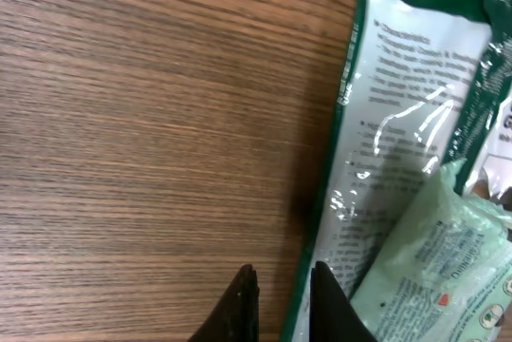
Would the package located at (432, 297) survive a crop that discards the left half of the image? yes
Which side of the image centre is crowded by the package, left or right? right
